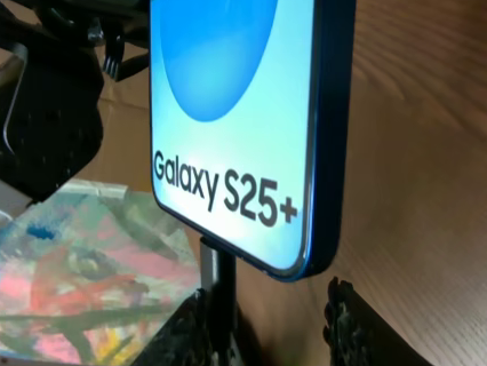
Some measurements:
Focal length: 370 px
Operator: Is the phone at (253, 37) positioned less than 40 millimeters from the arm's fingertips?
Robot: no
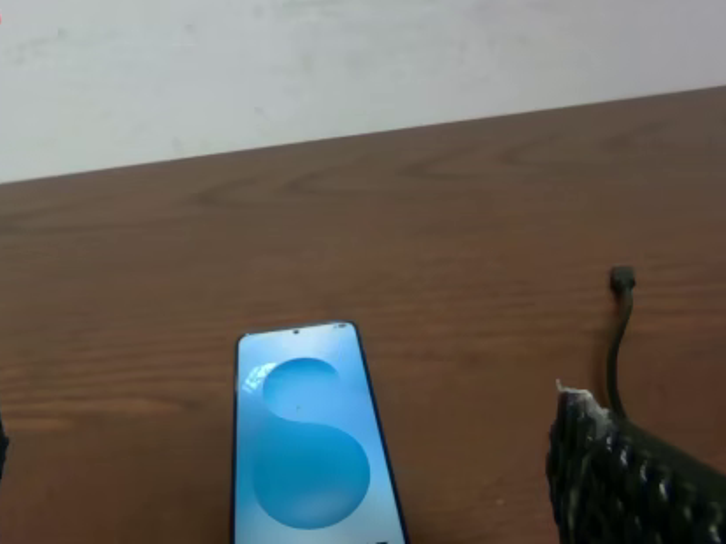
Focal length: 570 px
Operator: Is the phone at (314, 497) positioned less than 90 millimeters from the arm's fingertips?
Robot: no
